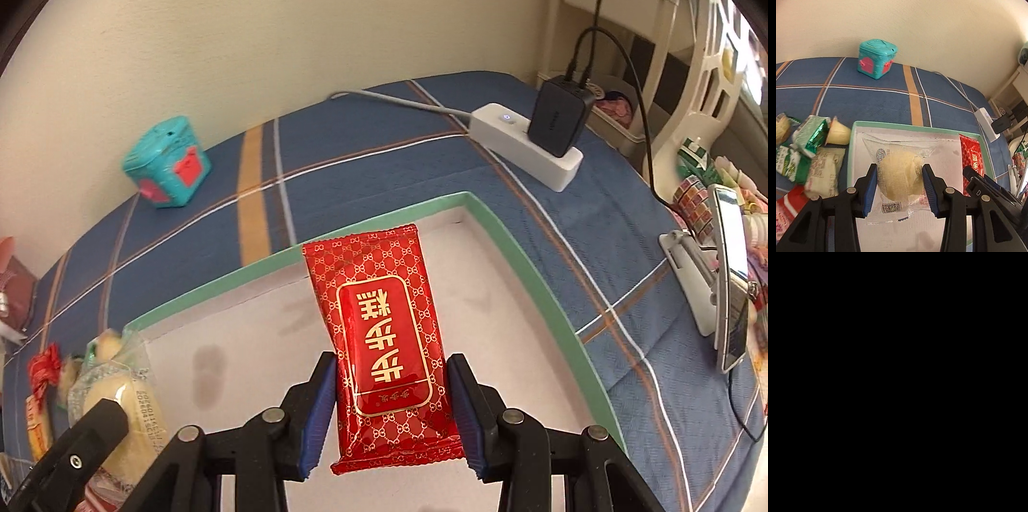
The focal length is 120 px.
From the lens, the plaid bed at <869, 101> is about 0.246 metres away.
The camera sees the spot at <869, 176> at a depth of 0.089 metres.
The camera depth at the spot at <857, 115> is 0.219 metres.
In this image, the spot at <965, 71> is behind the spot at <824, 146> by roughly 0.251 metres.
A string stretched from the plaid bed at <869, 101> to the spot at <857, 115> would measure 0.044 metres.
Between the spot at <825, 152> and the spot at <940, 101>, the more distant from the lens is the spot at <940, 101>.
The distance of the spot at <869, 176> from the spot at <824, 146> is about 0.130 metres.
From the lens, the spot at <892, 200> is about 0.100 metres away.
